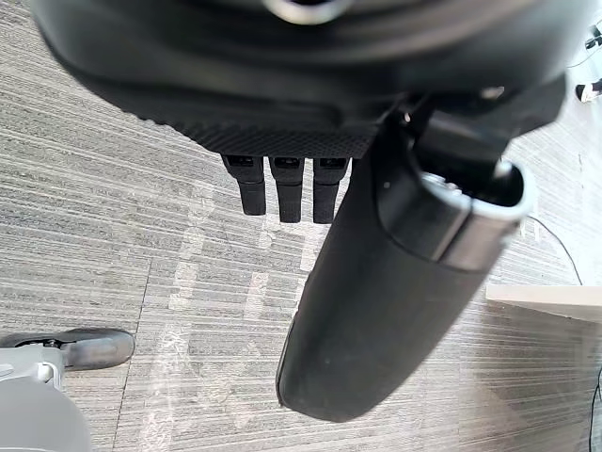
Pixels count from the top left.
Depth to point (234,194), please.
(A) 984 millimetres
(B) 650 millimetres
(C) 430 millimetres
(B)
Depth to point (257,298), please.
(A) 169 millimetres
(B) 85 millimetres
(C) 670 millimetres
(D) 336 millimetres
(C)
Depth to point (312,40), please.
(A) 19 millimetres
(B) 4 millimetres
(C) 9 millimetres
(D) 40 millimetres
(D)
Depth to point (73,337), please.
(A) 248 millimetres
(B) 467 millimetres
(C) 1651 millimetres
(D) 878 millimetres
(B)
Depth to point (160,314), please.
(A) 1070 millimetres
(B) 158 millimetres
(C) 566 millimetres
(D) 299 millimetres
(C)
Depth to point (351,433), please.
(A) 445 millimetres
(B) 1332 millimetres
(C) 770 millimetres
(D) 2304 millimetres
(C)
